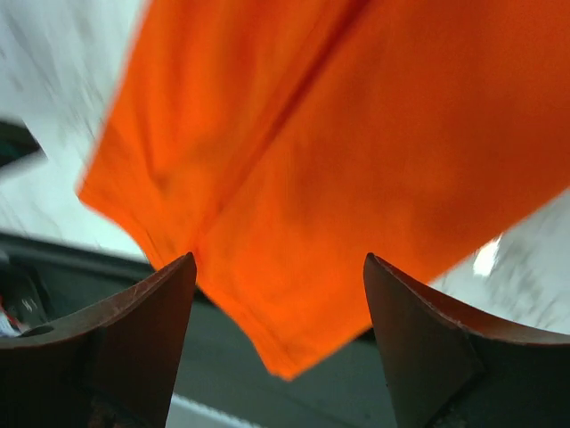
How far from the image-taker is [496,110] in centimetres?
13.8

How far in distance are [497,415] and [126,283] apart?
1.001 ft

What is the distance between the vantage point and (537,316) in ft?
0.564

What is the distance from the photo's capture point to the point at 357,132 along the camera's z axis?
16.7 centimetres

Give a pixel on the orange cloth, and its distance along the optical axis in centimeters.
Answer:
[338, 152], 17.4 centimeters

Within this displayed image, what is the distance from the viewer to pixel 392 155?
0.541 ft

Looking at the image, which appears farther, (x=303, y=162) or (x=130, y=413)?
(x=303, y=162)

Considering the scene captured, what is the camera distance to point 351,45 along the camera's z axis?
0.488ft

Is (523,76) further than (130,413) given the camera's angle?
Yes

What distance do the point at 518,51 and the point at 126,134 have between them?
0.220m

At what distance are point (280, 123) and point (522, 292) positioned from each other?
14.6cm

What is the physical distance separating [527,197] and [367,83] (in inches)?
3.34

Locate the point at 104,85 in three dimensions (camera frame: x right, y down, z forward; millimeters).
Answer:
(-121, -87, 233)

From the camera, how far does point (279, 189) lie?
192mm

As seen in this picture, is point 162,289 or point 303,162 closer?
point 162,289

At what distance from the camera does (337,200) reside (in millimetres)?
186

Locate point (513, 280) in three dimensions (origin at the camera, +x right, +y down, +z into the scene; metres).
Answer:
(0.114, 0.032, 0.170)

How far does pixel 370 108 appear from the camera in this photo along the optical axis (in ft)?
0.514
